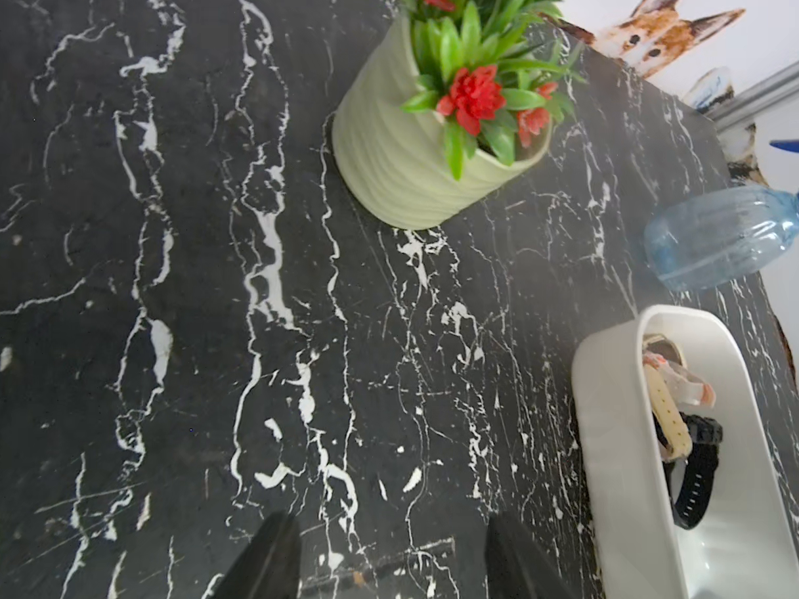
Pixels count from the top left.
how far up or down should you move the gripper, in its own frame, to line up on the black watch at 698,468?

0.201 m down.

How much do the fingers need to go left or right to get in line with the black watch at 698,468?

0.248 m right.

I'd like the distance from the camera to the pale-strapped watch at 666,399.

0.302 m.

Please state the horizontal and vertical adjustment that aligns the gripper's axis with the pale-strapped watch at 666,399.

0.185 m right / 0.113 m down.

